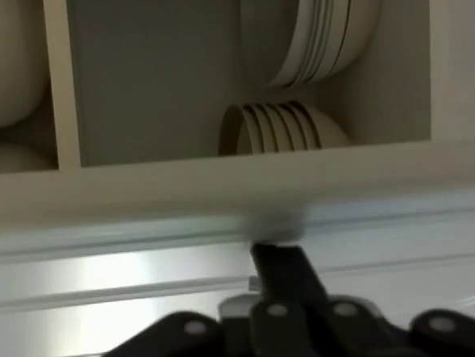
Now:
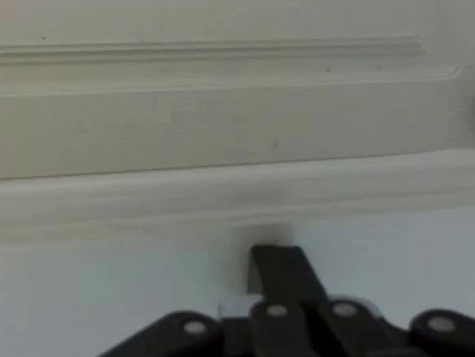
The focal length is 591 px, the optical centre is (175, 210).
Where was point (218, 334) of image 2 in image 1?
on the gripper
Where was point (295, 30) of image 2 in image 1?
out of view
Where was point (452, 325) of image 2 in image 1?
on the gripper
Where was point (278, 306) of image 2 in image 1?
on the gripper
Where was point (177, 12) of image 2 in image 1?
out of view
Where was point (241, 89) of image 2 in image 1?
out of view
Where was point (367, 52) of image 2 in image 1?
out of view
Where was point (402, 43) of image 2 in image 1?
out of view
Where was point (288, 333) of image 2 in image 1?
on the gripper
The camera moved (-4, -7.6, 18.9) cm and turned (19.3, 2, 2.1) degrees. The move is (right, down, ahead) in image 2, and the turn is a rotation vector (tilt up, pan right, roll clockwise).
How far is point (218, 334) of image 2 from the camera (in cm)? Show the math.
In image 1: it moves with the camera, so can't triangulate
Depth by eye ≈ 11.8 cm
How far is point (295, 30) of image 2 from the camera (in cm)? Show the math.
In image 1: out of view, so can't triangulate
Depth by eye ≈ 35.3 cm
